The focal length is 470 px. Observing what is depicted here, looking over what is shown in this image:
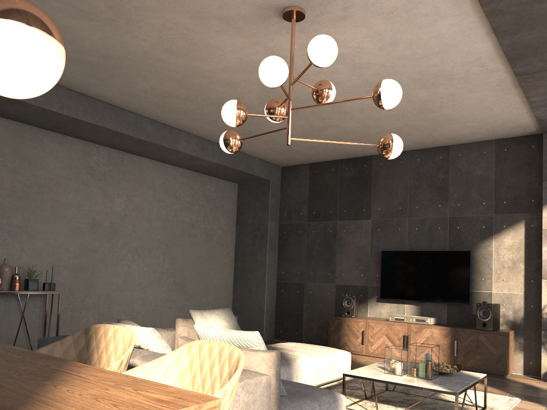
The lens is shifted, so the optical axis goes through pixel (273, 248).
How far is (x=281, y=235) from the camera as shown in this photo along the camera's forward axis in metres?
8.27

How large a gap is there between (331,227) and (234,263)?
192 cm

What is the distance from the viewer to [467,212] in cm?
645

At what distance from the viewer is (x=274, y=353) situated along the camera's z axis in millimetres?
2548

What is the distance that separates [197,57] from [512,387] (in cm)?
472

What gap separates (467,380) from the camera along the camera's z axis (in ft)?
12.6

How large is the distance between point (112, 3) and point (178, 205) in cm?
411

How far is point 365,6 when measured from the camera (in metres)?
3.38

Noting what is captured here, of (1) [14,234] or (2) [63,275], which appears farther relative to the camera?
(2) [63,275]

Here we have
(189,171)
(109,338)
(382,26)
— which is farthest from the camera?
(189,171)

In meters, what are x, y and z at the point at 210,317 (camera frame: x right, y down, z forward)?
(-0.58, 0.63, 4.31)

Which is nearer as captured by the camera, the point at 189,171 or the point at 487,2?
the point at 487,2

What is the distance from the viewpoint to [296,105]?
5395mm

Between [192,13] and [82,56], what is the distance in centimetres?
141

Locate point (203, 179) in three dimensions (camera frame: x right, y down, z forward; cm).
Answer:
(-117, -114, 786)

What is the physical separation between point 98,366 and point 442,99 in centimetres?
441

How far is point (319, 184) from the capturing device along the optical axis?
7.89 meters

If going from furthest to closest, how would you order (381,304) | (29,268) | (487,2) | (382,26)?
1. (381,304)
2. (29,268)
3. (382,26)
4. (487,2)

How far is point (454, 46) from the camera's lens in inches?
153

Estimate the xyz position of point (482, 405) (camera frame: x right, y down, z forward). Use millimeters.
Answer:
(1878, 1413, 4236)

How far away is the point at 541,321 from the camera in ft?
18.6

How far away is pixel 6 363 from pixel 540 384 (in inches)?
220

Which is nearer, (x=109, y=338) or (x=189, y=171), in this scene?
(x=109, y=338)
